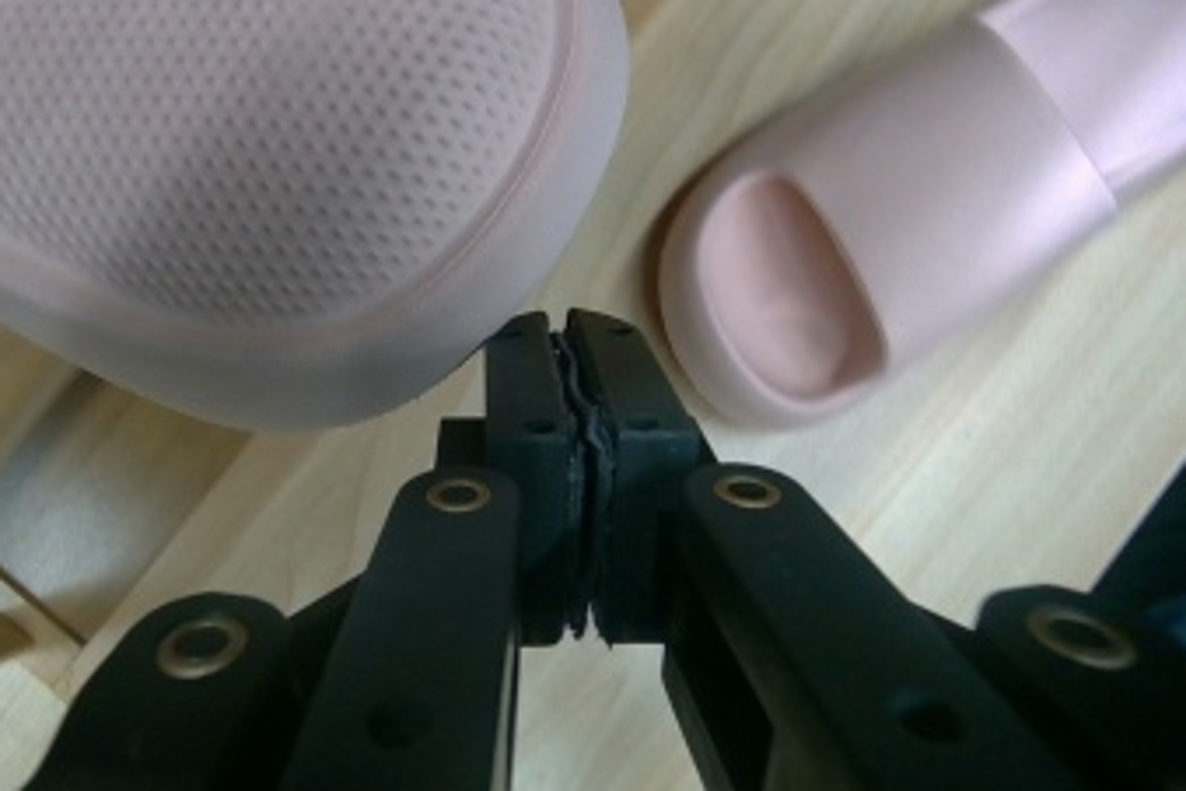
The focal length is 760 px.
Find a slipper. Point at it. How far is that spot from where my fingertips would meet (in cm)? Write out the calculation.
Where the fingertips would meet: at (537, 363), depth ≈ 10.8 cm
Slipper: at (883, 215), depth ≈ 24.6 cm
Ahead = object depth - fingertip depth = 24.6 - 10.8 = 13.8 cm
Right of the fingertips ≈ 11.8 cm
Down from the fingertips ≈ -5.4 cm
Distance = sqrt(ahead^2 + right^2 + down^2) = sqrt(13.8^2 + 11.8^2 + (-5.4)^2) = 18.9 cm
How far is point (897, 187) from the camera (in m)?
0.245
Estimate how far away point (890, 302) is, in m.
0.246
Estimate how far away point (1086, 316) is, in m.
0.305
